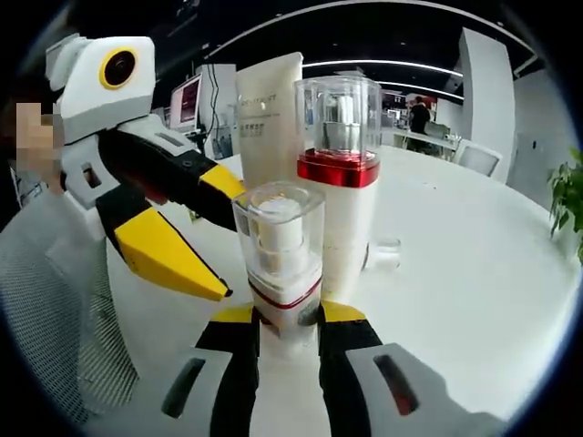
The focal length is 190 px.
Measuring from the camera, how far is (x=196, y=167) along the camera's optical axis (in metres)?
0.096

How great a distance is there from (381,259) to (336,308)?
127 mm

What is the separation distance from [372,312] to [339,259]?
0.293 ft

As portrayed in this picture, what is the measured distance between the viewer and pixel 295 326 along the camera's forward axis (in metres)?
0.087

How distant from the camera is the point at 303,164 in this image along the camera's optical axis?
90 millimetres

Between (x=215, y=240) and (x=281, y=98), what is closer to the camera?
(x=281, y=98)

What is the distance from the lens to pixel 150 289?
170 mm

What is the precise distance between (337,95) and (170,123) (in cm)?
101.8

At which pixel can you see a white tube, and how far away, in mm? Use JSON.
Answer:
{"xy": [266, 114], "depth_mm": 103}

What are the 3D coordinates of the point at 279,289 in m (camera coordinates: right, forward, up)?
(-0.004, 0.072, -0.028)

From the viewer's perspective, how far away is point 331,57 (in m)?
3.568

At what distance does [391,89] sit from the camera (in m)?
3.987

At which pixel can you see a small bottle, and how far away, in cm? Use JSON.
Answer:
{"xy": [284, 264], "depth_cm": 6.9}

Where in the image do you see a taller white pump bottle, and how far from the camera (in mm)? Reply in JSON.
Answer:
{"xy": [339, 191], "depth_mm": 83}

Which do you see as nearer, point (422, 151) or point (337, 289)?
point (337, 289)

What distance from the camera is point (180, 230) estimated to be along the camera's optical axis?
27.5 centimetres

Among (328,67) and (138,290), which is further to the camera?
(328,67)

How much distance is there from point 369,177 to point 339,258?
4.6cm

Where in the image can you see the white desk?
(474, 273)

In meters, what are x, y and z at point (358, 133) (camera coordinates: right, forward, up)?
(0.032, 0.078, 0.039)

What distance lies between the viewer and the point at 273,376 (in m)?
0.103
